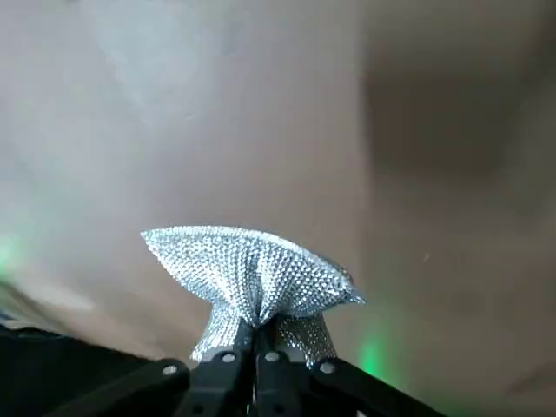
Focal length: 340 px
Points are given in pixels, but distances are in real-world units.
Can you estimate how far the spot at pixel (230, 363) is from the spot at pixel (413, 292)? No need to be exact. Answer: My estimate is 9in.
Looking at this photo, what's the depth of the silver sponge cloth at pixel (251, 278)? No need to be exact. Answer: Maybe 5in.
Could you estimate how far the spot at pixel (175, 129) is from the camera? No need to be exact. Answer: 8in or so.
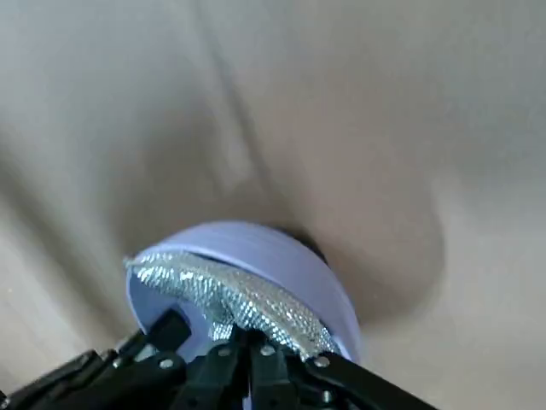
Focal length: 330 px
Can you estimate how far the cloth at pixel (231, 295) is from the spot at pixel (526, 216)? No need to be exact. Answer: My estimate is 5in.
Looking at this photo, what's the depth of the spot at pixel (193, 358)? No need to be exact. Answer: Maybe 8in.
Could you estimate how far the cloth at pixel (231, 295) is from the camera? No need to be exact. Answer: 5in or so.
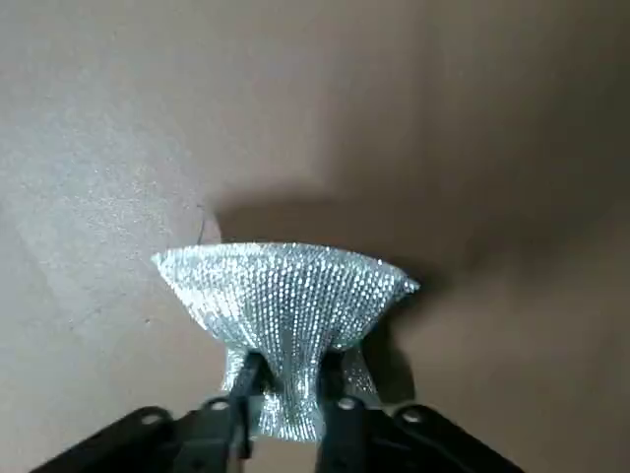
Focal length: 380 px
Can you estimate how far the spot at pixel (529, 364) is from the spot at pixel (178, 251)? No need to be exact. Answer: My estimate is 6in.
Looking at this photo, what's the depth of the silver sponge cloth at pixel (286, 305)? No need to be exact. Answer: Maybe 5in.
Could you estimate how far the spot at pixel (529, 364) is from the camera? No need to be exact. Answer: 7in or so.
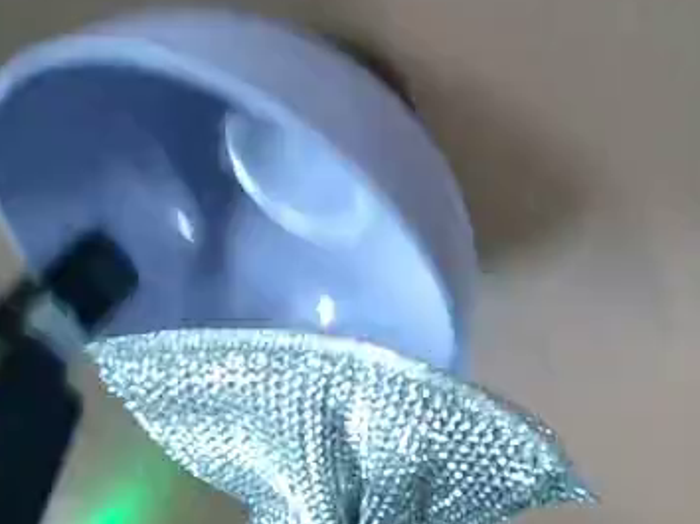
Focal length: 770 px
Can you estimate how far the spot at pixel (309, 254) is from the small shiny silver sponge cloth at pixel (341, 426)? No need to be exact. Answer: My estimate is 5in.
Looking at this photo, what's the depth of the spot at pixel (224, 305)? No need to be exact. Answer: Maybe 10in.
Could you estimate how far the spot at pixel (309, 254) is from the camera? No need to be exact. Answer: 10in or so.
